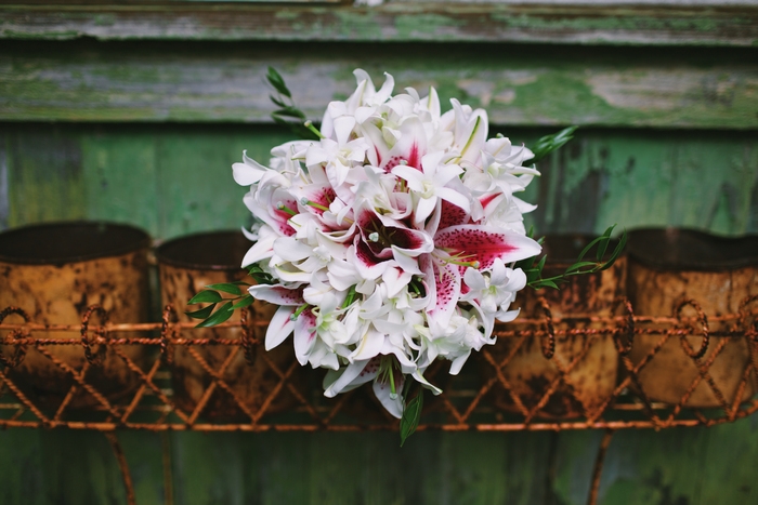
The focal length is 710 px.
**Question:** Determine whether the green leaf sprig at pixel [577, 266] is positioned farther from the camera than the rusted metal container at pixel [236, 374].
**Answer:** No.

**Question:** I want to know how far the green leaf at pixel [410, 417] is from the green leaf sprig at pixel [577, 266].
**Answer:** 0.207 metres.

**Question:** Please report the distance between the lens and the bouquet of flowers.
**Answer:** 0.650 metres.

**Question:** What depth would a depth sensor at the camera report for the green leaf at pixel [410, 417]?
**Answer:** 0.637 metres.

**Question:** What's the camera's distance to the spot at [73, 67]?
**Answer:** 0.891 metres.

**Question:** How far does the spot at [670, 27] lie from the point of view of this shot?
**Answer:** 0.882 metres.

**Question:** Give the 3D distance separating the rusted metal container at pixel [236, 374] and the bouquet of flowers at pixel [389, 238].
**Answer:** 0.249 metres.

